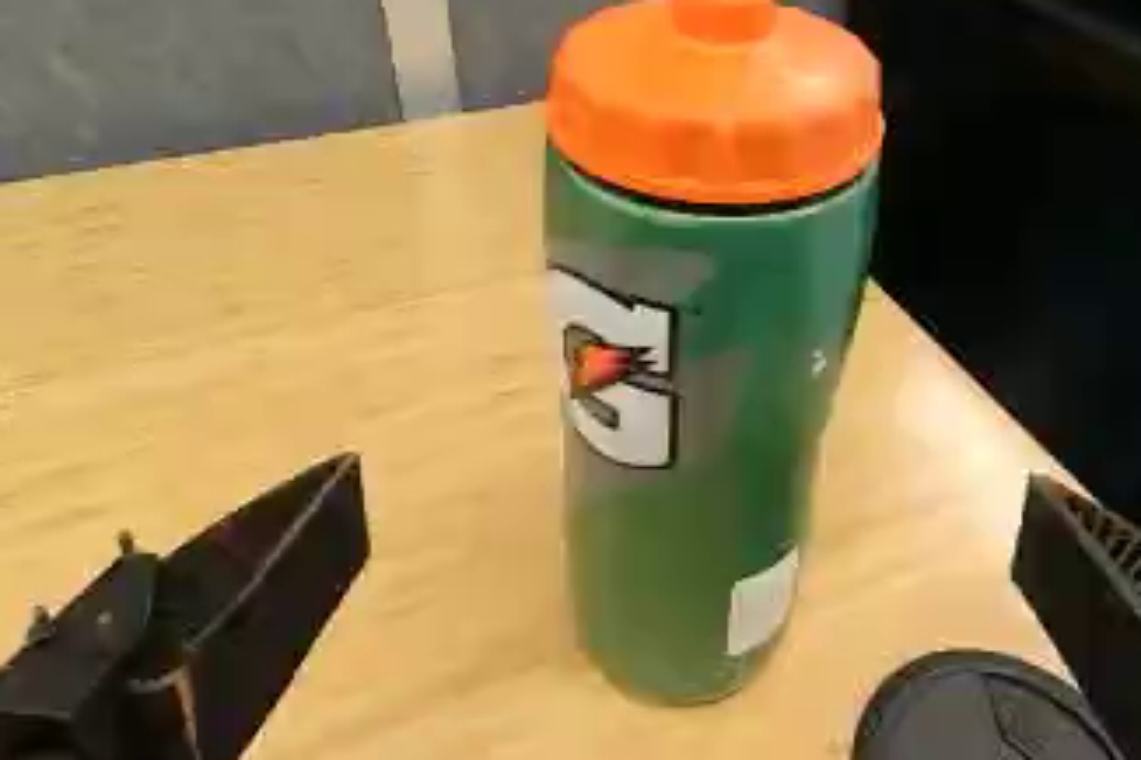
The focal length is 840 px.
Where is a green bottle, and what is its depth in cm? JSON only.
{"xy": [715, 127], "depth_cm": 14.4}
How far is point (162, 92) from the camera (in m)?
0.512
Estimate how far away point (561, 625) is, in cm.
28.1
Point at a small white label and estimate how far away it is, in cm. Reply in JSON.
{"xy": [764, 593], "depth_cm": 23.0}
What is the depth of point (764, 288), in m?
0.160
